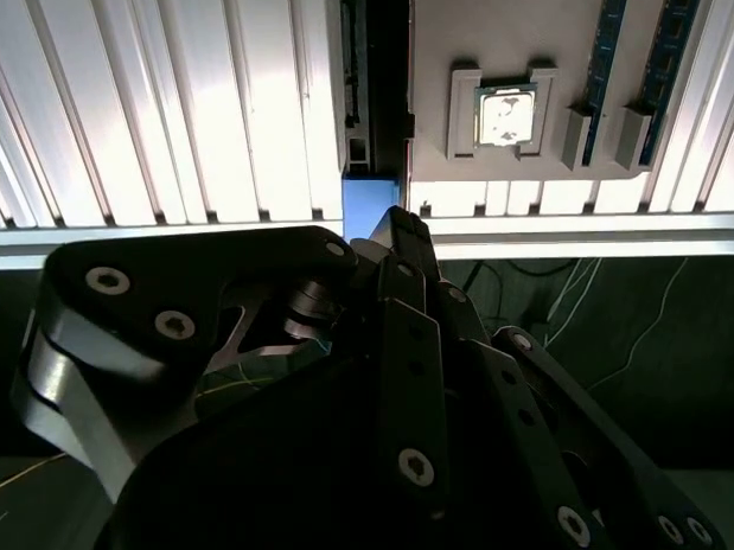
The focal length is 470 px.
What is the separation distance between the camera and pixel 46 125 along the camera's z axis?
0.318 m

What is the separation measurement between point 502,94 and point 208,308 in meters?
0.262

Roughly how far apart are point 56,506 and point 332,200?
66.85 inches

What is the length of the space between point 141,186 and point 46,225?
0.089m

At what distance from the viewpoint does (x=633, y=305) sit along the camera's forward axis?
142.5 centimetres

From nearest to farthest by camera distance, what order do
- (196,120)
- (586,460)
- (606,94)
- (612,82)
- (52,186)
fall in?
(586,460) → (606,94) → (612,82) → (196,120) → (52,186)

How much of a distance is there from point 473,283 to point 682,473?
130.4 cm

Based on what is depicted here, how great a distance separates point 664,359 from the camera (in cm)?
154.0

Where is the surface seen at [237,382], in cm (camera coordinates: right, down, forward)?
(-43.2, 35.9, 156.6)

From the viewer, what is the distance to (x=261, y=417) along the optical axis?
0.071 m

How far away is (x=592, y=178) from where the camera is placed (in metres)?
0.324

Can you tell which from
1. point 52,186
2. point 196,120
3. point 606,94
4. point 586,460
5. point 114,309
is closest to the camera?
point 114,309

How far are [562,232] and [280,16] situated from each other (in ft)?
0.820

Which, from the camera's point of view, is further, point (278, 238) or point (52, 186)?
point (52, 186)

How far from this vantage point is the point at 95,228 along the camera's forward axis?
35.9cm

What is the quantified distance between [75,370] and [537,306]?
4.812 ft

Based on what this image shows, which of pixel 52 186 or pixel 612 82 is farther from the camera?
pixel 52 186

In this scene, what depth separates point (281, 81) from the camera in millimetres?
301

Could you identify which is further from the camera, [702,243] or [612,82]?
[702,243]

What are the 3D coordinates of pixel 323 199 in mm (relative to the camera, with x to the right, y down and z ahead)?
(-32, -55, 345)

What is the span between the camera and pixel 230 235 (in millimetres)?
99

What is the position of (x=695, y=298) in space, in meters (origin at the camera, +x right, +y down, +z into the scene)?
(0.999, 0.071, 1.410)

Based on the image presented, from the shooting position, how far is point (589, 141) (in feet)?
0.941
